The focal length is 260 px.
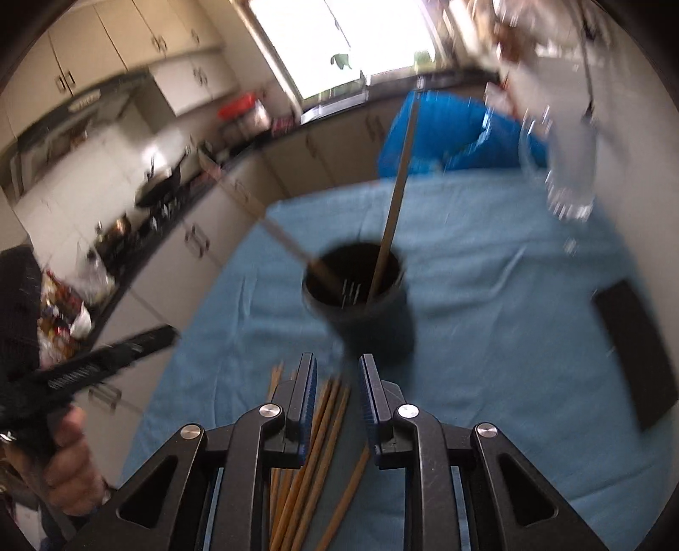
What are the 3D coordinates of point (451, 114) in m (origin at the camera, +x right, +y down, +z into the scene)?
(0.307, -0.471, 0.516)

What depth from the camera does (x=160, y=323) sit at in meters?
0.891

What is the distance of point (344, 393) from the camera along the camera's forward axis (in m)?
0.238

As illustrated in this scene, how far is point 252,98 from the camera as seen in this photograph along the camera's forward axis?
145.5 centimetres

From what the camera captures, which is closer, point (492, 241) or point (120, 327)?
point (492, 241)

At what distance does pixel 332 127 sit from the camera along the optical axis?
1215mm

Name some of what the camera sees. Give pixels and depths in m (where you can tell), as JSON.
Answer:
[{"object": "holder", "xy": [360, 305]}, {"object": "clear glass mug", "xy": [568, 170]}, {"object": "blue plastic bag", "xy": [444, 131], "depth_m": 0.560}]

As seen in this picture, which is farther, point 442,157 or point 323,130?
point 323,130

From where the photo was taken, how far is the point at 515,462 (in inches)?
1.94

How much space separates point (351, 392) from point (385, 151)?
0.593 meters

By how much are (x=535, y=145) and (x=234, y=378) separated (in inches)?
30.18

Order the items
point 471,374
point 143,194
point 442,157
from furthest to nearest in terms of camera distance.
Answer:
point 143,194, point 442,157, point 471,374

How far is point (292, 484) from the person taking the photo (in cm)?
18.7

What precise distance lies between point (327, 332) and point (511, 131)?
0.606 meters

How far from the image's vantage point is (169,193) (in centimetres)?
109.3

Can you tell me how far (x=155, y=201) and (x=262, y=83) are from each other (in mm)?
1255

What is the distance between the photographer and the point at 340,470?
189 mm

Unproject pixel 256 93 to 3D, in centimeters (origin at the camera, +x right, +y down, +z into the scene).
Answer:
(-61.5, -156.9, 152.8)
